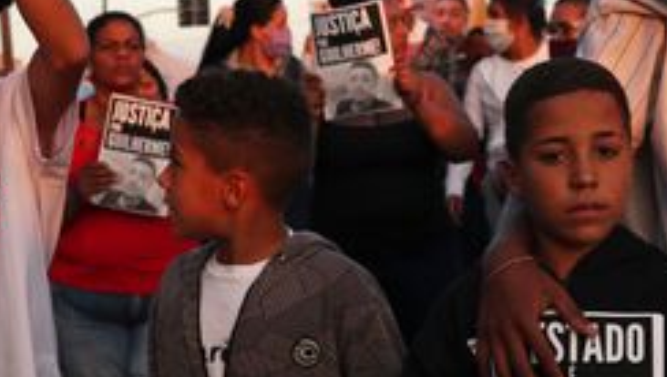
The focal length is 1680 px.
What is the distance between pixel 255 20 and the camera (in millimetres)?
7539

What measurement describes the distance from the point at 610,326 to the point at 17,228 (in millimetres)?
1547

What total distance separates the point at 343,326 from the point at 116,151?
9.06 feet

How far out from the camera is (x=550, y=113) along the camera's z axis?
2.74 metres

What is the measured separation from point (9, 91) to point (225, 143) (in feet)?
1.94

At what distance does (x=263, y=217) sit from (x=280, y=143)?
0.16 metres

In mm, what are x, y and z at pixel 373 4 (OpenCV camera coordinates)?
(151, -703, 6379)

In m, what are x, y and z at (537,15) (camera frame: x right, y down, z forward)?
(1.16, -0.99, 9.45)

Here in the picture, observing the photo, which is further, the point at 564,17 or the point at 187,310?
the point at 564,17

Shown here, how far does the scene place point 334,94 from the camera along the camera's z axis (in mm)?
6564

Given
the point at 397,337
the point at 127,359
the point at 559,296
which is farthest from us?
the point at 127,359

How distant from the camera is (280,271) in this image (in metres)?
3.38

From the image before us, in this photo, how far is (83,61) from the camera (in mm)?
3602

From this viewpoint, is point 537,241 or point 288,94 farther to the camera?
point 288,94

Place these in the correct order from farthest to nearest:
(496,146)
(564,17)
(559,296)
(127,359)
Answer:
(564,17) → (496,146) → (127,359) → (559,296)

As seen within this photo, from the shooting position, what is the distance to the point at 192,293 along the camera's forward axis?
3.44 meters

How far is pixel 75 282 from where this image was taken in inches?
244

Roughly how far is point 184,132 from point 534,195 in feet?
3.20

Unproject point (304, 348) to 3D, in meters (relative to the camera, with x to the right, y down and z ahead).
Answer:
(-0.06, 0.31, 3.30)

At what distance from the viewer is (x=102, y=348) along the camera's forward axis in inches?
244

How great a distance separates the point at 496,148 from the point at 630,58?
226 inches

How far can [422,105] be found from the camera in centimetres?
630
